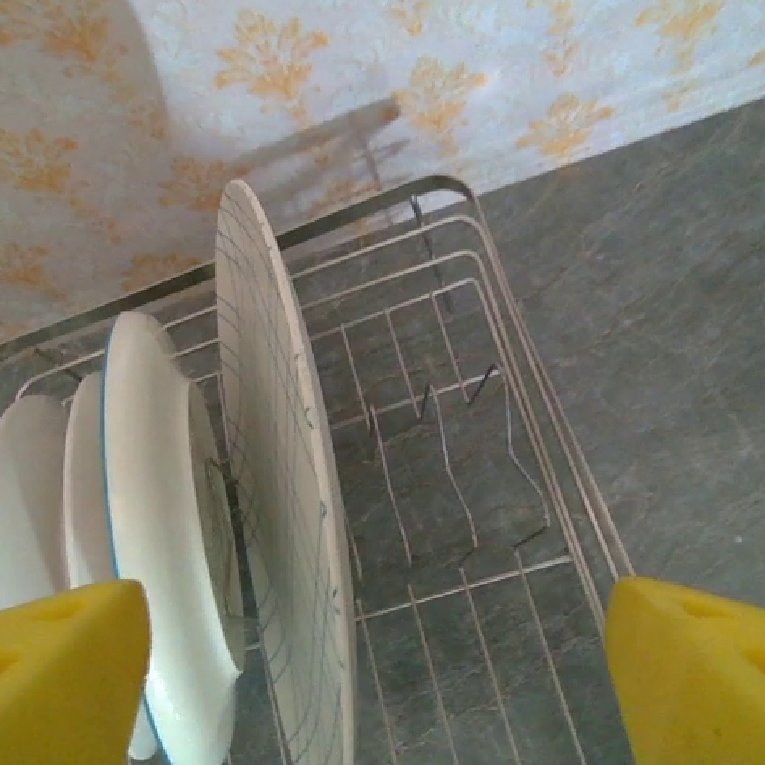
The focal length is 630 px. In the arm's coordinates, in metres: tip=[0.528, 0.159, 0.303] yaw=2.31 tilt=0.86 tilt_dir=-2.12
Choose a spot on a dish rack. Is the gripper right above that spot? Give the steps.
Dish rack: at (489, 555)
Going straight down, the gripper lands at: (531, 610)
Gap right in the image ≈ -0.020 m
Gap up in the image ≈ 0.029 m
Image right, in the arm's axes = (cos(yaw), sin(yaw)) = (cos(2.31), sin(2.31)) = (-0.674, 0.739)
Image up, in the arm's axes = (-sin(yaw), cos(yaw)) = (-0.739, -0.674)
Move = gap right × image right + gap up × image up = -0.020 × (-0.674, 0.739) + 0.029 × (-0.739, -0.674) = (-0.008, -0.034) m
Goal = tip + move = (0.528, 0.159) + (-0.008, -0.034) = (0.520, 0.125) m
Distance to move = √((-0.008)² + (-0.034)²) = 0.035 m
Lined up (within 0.02 m)? 0.035 ≥ 0.02, so no
